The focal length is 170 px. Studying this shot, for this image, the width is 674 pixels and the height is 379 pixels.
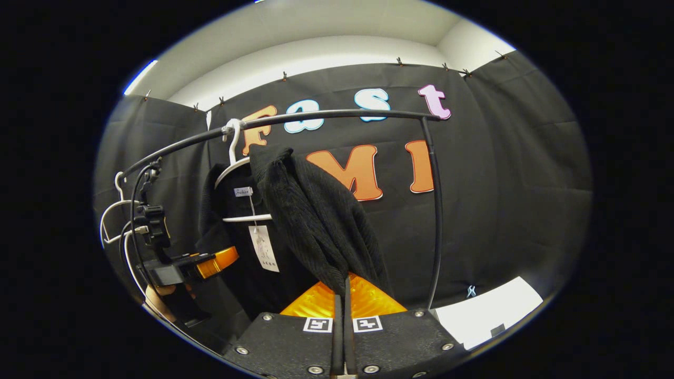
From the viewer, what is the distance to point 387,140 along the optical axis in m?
0.903

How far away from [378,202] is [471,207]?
643 millimetres

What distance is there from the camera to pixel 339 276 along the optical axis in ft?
0.383

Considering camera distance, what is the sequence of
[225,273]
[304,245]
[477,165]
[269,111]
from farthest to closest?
1. [269,111]
2. [477,165]
3. [225,273]
4. [304,245]

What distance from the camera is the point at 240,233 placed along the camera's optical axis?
312 millimetres

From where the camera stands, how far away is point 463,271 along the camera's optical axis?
84.9 centimetres

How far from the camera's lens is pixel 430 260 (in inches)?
34.60

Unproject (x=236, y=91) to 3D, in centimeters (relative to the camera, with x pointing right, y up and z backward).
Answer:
(-90.8, 101.9, -100.5)

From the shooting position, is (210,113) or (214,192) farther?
(210,113)

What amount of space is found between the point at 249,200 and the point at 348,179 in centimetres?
68.7

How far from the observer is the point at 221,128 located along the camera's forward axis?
0.258 meters

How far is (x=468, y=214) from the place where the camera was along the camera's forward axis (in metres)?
0.839

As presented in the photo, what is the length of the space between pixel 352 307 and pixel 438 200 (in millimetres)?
395

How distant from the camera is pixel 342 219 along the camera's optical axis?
0.544 ft

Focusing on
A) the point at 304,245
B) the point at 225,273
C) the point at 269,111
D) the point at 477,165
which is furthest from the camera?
the point at 269,111

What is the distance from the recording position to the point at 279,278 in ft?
0.975

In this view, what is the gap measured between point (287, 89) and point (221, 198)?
43.94 inches

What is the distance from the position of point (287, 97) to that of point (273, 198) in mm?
1189

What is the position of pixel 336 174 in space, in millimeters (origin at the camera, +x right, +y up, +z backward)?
(-12, 119, -933)

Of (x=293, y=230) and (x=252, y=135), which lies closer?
(x=293, y=230)

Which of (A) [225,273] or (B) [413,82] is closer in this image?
(A) [225,273]

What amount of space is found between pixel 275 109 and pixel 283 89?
0.707ft

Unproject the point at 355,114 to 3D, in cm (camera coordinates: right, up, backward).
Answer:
(3.6, 19.3, -32.5)
